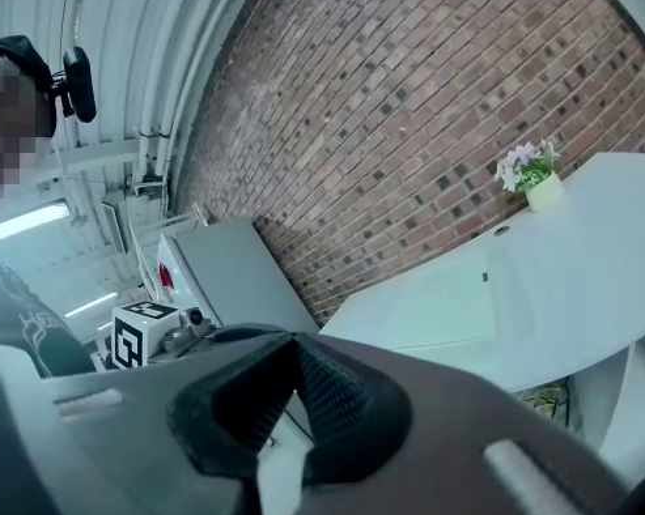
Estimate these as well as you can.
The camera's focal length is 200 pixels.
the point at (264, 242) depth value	131.4 centimeters
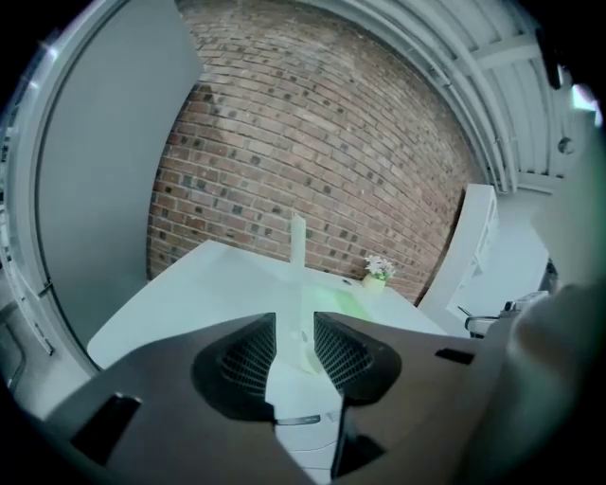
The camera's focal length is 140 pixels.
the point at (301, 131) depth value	56.7 centimeters
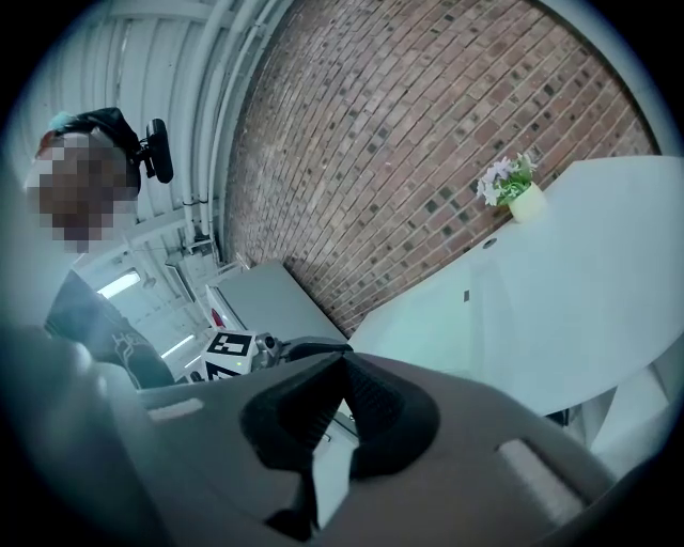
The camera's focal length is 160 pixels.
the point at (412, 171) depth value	55.3 centimeters
